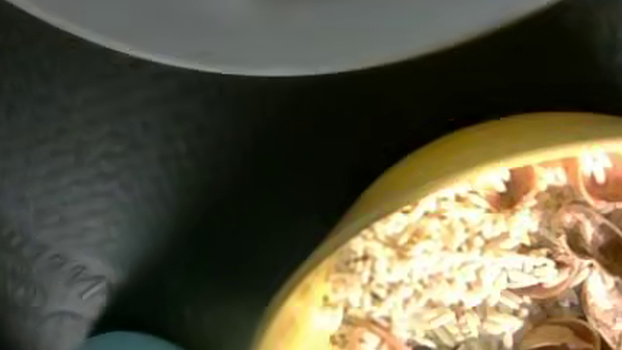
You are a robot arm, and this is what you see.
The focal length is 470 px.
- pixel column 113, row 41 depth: 0.11 m
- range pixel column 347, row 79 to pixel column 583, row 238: 0.07 m
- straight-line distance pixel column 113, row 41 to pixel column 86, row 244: 0.07 m
